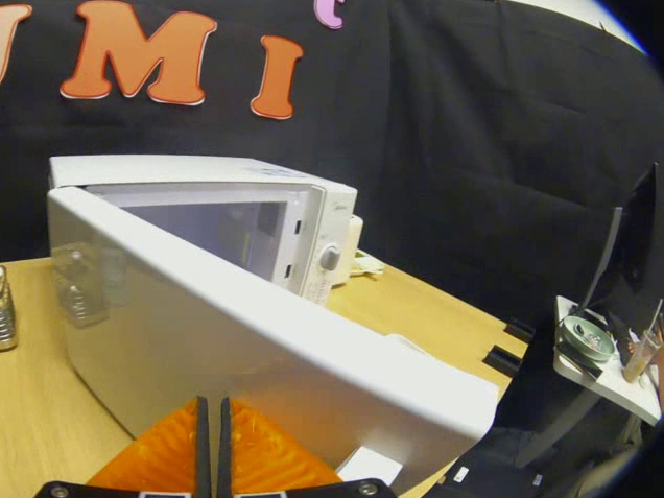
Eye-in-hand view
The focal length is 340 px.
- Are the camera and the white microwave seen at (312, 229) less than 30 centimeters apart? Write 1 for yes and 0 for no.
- 0
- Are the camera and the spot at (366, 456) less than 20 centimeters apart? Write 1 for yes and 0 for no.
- 1
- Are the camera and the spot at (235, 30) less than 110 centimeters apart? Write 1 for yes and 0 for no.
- 1
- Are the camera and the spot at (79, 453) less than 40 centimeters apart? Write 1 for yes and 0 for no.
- 1
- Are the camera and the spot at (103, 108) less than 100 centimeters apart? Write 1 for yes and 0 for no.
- 1
